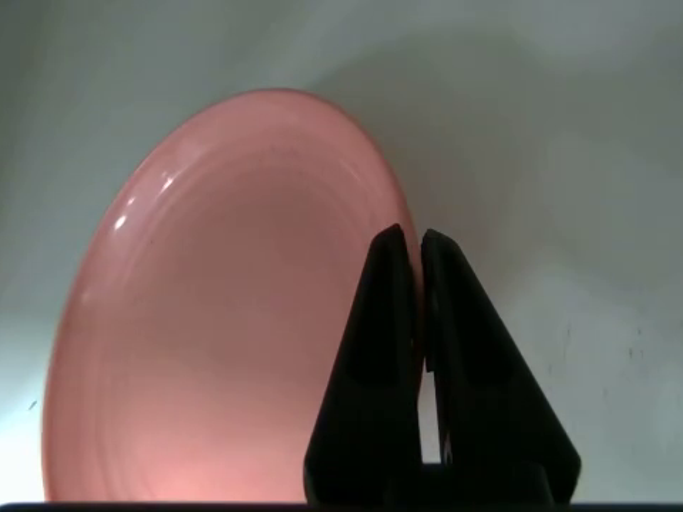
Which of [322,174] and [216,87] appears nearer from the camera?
[322,174]

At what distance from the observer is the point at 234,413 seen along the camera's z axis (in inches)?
6.50

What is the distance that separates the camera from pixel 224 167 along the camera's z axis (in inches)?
6.86

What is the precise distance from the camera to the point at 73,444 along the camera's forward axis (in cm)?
18.0

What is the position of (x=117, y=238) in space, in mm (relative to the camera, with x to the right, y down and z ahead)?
(-90, -7, 195)

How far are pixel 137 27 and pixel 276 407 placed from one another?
229mm

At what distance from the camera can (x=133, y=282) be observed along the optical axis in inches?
7.58

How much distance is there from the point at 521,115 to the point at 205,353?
0.141 metres

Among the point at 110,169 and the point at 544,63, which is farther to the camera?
the point at 110,169

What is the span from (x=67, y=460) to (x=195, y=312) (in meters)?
0.070

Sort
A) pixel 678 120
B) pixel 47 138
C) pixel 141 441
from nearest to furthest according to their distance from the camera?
pixel 678 120
pixel 141 441
pixel 47 138

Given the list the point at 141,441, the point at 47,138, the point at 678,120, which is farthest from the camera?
the point at 47,138

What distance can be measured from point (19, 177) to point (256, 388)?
0.197 m

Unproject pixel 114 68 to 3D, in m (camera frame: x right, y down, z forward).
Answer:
(-0.122, -0.101, 0.260)

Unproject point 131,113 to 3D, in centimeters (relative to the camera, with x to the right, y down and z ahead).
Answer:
(-10.6, -7.3, 24.4)

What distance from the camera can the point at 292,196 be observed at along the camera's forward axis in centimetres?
16.1

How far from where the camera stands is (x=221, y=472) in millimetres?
161

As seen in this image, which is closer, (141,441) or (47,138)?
(141,441)

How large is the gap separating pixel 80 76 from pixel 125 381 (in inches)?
7.13

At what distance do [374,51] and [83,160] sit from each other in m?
0.160

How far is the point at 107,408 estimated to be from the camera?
18.4cm

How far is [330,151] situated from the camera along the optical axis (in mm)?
148

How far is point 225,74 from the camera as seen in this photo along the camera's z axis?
8.98 inches
